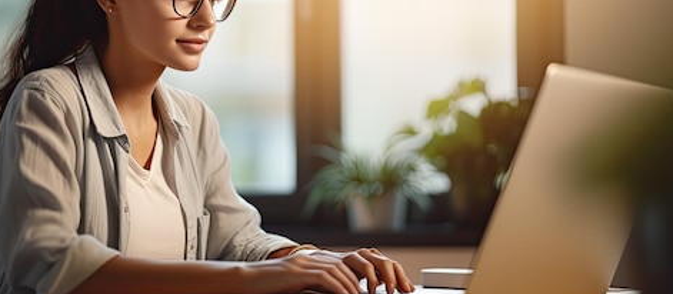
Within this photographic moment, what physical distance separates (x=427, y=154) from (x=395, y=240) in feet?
0.84

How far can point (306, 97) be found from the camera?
3336mm

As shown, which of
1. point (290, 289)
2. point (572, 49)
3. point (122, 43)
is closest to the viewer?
point (290, 289)

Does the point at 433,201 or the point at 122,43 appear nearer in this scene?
the point at 122,43

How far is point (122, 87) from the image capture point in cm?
187

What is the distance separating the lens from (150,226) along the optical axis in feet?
5.97

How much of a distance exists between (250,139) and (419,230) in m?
0.62

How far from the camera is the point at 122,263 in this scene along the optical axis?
1.37 metres

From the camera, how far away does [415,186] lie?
10.3 ft

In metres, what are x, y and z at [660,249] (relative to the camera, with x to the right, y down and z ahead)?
(0.21, 0.07, 0.70)

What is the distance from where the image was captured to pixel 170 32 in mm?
1795

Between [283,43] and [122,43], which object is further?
[283,43]

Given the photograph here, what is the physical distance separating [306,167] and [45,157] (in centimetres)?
184

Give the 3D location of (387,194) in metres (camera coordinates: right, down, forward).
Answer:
(0.15, 0.14, 3.12)

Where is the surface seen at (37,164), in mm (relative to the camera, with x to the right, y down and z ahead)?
(-410, 24, 1513)

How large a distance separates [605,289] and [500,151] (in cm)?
169

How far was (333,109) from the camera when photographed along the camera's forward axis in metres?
3.32

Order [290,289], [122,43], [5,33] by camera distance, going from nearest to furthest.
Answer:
[290,289] → [122,43] → [5,33]

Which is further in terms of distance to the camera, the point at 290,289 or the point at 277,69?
the point at 277,69

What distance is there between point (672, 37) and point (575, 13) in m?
0.63

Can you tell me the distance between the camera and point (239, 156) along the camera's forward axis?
11.2 ft

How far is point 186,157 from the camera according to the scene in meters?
1.90

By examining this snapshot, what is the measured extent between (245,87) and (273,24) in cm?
21
